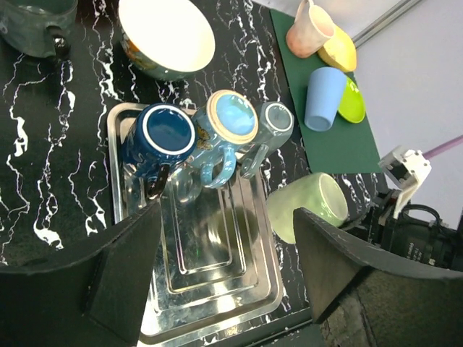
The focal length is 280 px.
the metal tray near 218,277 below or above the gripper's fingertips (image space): below
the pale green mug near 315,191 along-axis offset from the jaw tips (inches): 6
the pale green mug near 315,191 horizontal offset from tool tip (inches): right: 4
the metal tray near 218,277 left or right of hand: left
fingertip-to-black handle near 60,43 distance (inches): 13
